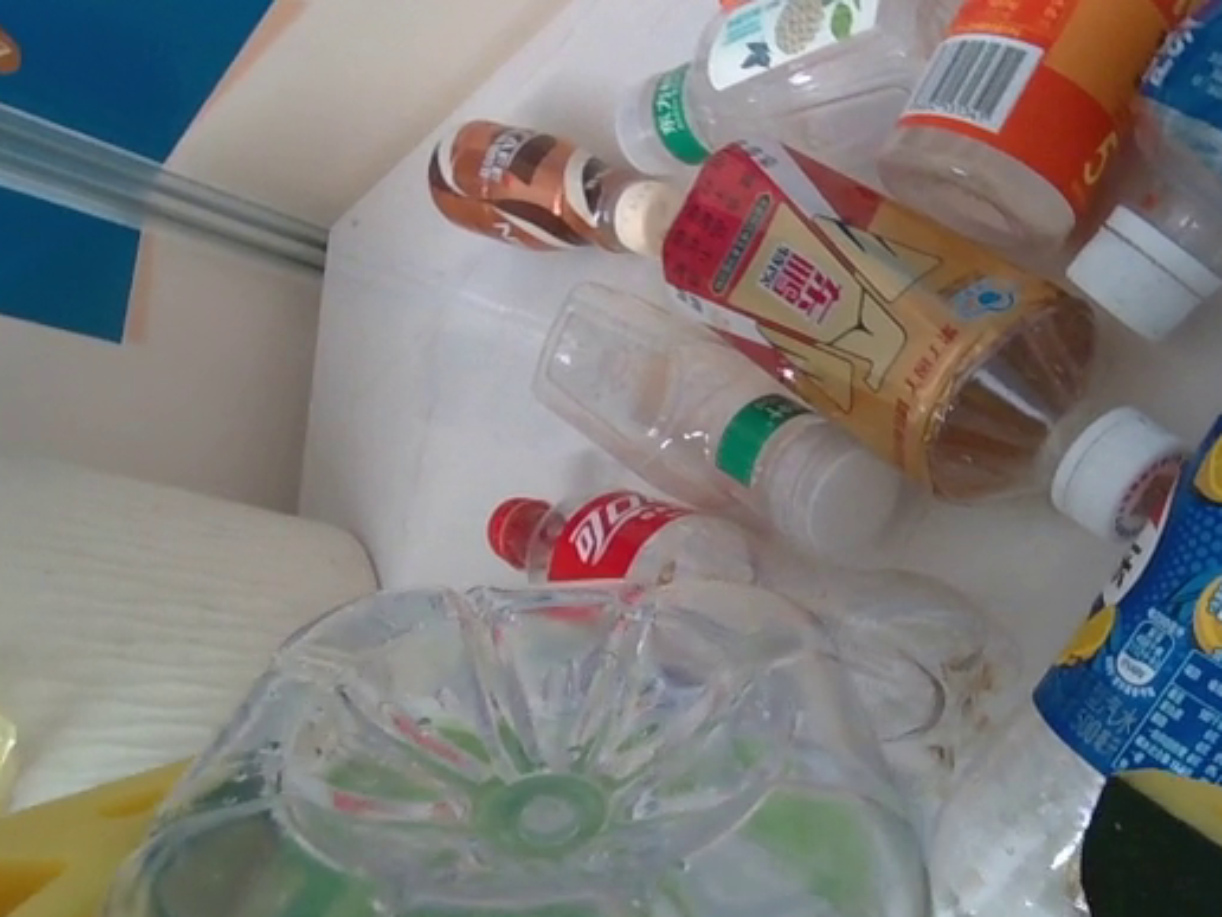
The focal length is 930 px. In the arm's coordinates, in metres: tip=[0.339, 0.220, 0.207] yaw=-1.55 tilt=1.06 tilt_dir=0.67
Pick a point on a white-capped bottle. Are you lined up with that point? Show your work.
White-capped bottle: pixel (661, 394)
Where the gripper would land if it went straight down: (1190, 793)
Offset right in the picture ≈ -0.158 m
Offset up in the picture ≈ 0.132 m
Picture right, in the arm's axes = (cos(yaw), sin(yaw)) = (cos(-1.55), sin(-1.55)) = (0.021, -1.000)
Picture up, in the arm's axes = (-sin(yaw), cos(yaw)) = (1.000, 0.021)
Move = offset right × picture right + offset up × picture up = -0.158 × (0.021, -1.000) + 0.132 × (1.000, 0.021) = (0.129, 0.161) m
New position = tip + move = (0.339, 0.220) + (0.129, 0.161) = (0.468, 0.381) m
Length of the move = √(0.129² + 0.161²) = 0.206 m
Lined up (within 0.02 m)? 0.206 ≥ 0.02, so no
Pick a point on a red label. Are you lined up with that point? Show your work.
Red label: pixel (607, 531)
Where the gripper would land if it went straight down: (1190, 793)
Offset right in the picture ≈ -0.182 m
Offset up in the picture ≈ 0.086 m
Picture right, in the arm's axes = (cos(yaw), sin(yaw)) = (cos(-1.55), sin(-1.55)) = (0.021, -1.000)
Picture up, in the arm's axes = (-sin(yaw), cos(yaw)) = (1.000, 0.021)
Move = offset right × picture right + offset up × picture up = -0.182 × (0.021, -1.000) + 0.086 × (1.000, 0.021) = (0.082, 0.184) m
New position = tip + move = (0.339, 0.220) + (0.082, 0.184) = (0.421, 0.404) m
Length of the move = √(0.082² + 0.184²) = 0.201 m
Lined up (within 0.02 m)? 0.201 ≥ 0.02, so no
